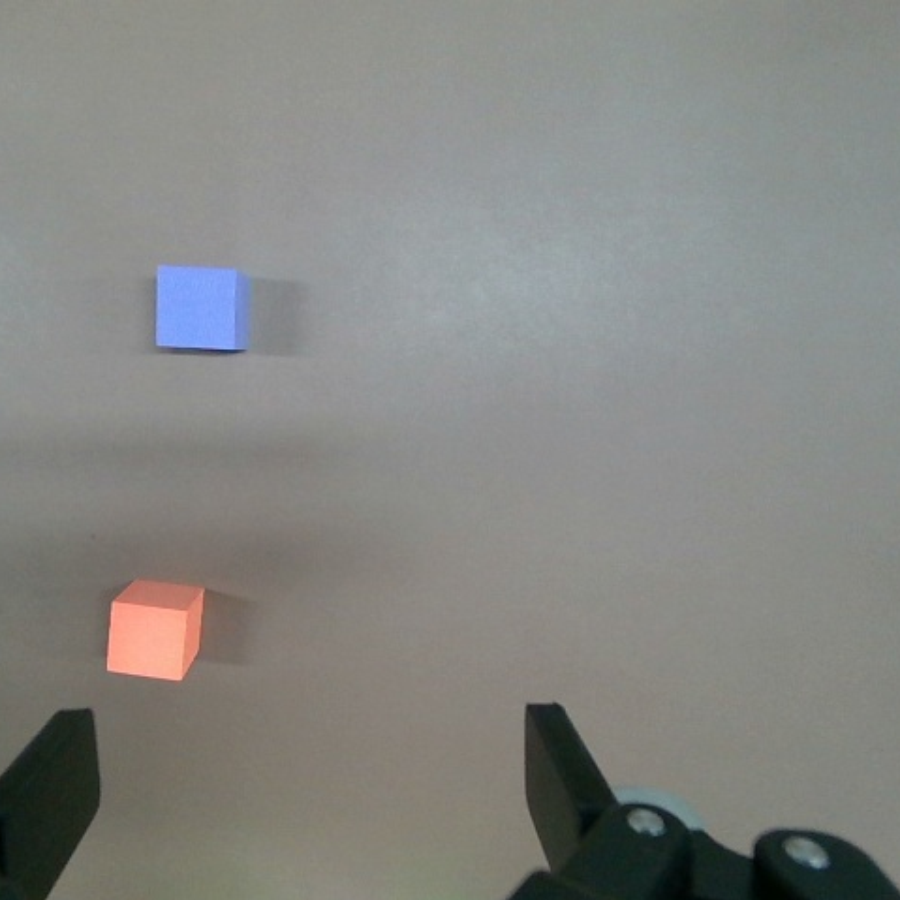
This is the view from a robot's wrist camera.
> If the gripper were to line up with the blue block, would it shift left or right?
left
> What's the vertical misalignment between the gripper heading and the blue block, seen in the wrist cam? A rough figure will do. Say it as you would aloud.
twelve centimetres up
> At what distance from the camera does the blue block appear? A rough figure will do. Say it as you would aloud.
fifty-five centimetres
